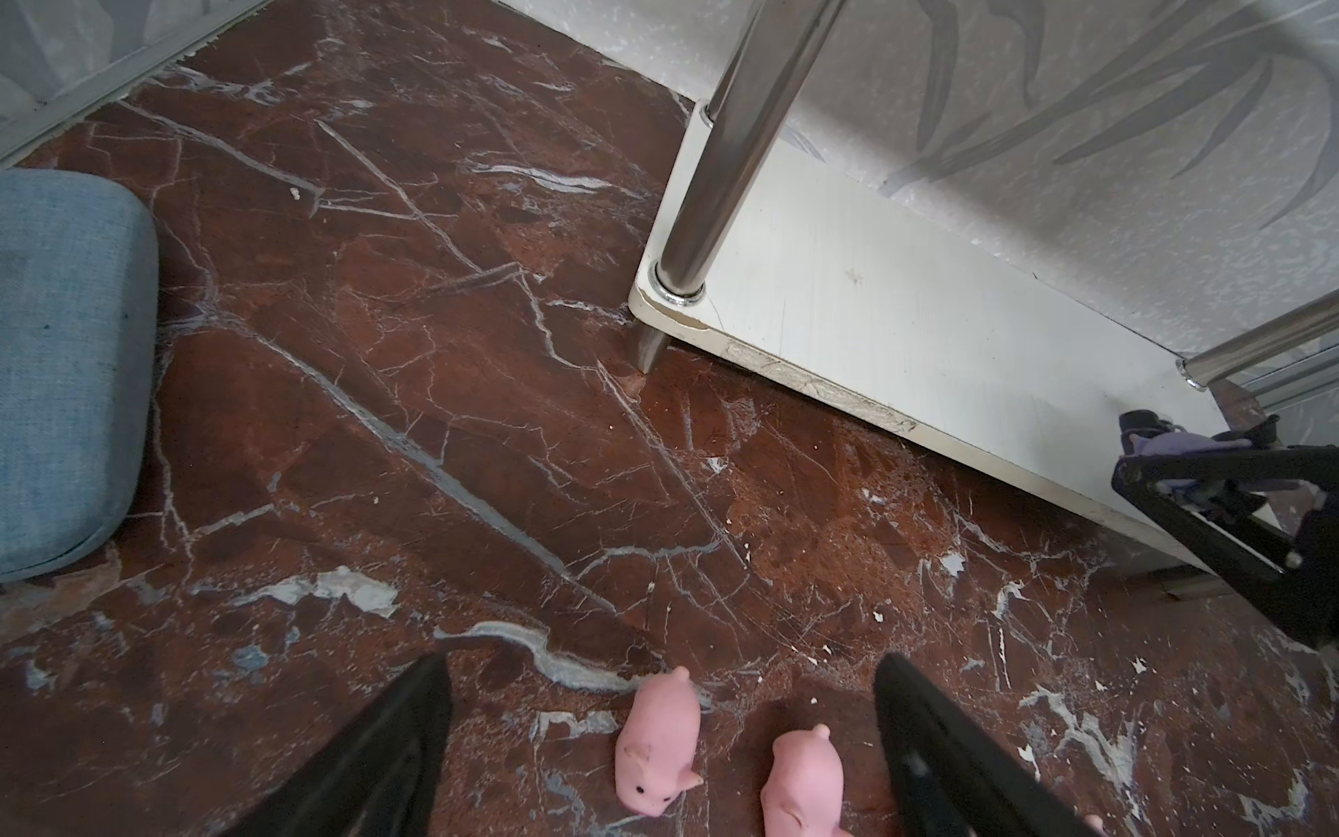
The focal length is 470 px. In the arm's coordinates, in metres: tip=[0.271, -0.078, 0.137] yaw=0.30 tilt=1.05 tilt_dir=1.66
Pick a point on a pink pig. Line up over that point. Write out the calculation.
Pink pig: at (657, 739)
Where the gripper would land: (553, 708)
Gap right in the image ≈ 0.037 m
Gap up in the image ≈ -0.009 m
Image right, in the arm's axes = (cos(yaw), sin(yaw)) = (cos(0.30), sin(0.30)) = (0.955, 0.296)
Image up, in the arm's axes = (-sin(yaw), cos(yaw)) = (-0.296, 0.955)
Move = gap right × image right + gap up × image up = 0.037 × (0.955, 0.296) + (-0.009) × (-0.296, 0.955) = (0.038, 0.002) m
New position = tip + move = (0.271, -0.078) + (0.038, 0.002) = (0.309, -0.076) m
Length of the move = √(0.038² + 0.002²) = 0.038 m
Lined up already (within 0.02 m)? 0.038 ≥ 0.02, so no
